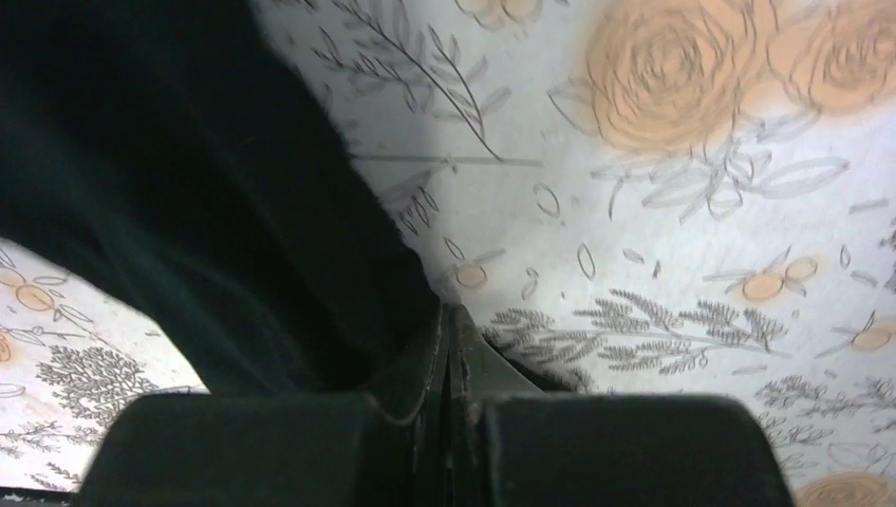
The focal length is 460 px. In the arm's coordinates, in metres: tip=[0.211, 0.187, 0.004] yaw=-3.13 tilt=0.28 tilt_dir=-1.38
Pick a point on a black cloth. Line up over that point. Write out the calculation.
Black cloth: at (185, 190)
Where the gripper would land: (450, 311)
Gap right in the picture ≈ -0.070 m
Gap up in the picture ≈ 0.047 m
Picture right, in the arm's axes = (cos(yaw), sin(yaw)) = (cos(-3.13), sin(-3.13)) = (-1.000, -0.012)
Picture up, in the arm's axes = (-sin(yaw), cos(yaw)) = (0.012, -1.000)
Move = gap right × picture right + gap up × picture up = -0.070 × (-1.000, -0.012) + 0.047 × (0.012, -1.000) = (0.071, -0.046) m
New position = tip + move = (0.211, 0.187) + (0.071, -0.046) = (0.282, 0.141) m
Distance to move = √(0.071² + (-0.046)²) = 0.085 m
Lined up before moving (within 0.02 m)? 0.085 ≥ 0.02, so no
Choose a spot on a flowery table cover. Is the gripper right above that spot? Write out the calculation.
Flowery table cover: at (623, 153)
Where the gripper would land: (450, 311)
Gap right in the picture ≈ 0.046 m
Gap up in the picture ≈ 0.055 m
Picture right, in the arm's axes = (cos(yaw), sin(yaw)) = (cos(-3.13), sin(-3.13)) = (-1.000, -0.012)
Picture up, in the arm's axes = (-sin(yaw), cos(yaw)) = (0.012, -1.000)
Move = gap right × picture right + gap up × picture up = 0.046 × (-1.000, -0.012) + 0.055 × (0.012, -1.000) = (-0.045, -0.056) m
New position = tip + move = (0.211, 0.187) + (-0.045, -0.056) = (0.166, 0.131) m
Distance to move = √((-0.045)² + (-0.056)²) = 0.072 m
Lined up (within 0.02 m)? 0.072 ≥ 0.02, so no
